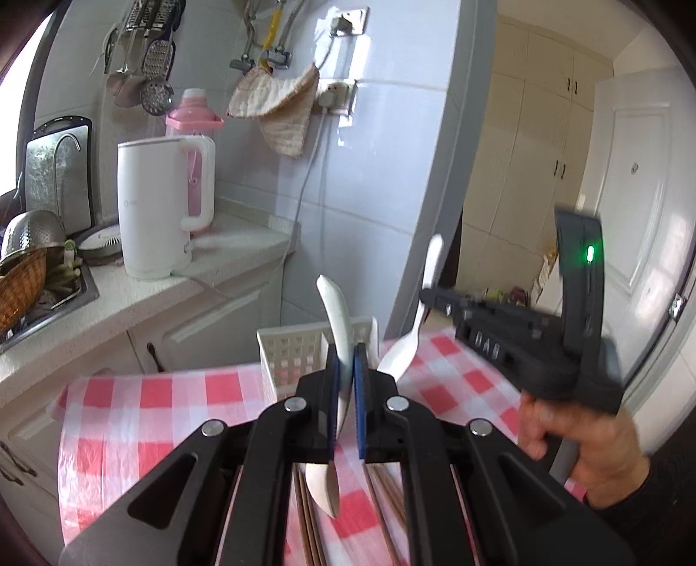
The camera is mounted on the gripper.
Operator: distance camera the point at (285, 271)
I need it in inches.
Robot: 29.4 inches
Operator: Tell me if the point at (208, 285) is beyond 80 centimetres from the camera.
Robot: no
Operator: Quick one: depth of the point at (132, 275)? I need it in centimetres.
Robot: 39.0 centimetres
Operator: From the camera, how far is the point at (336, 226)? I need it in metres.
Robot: 0.613 metres
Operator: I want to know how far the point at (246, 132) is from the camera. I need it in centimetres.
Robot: 64.2 centimetres
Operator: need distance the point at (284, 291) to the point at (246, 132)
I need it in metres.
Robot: 0.490 metres
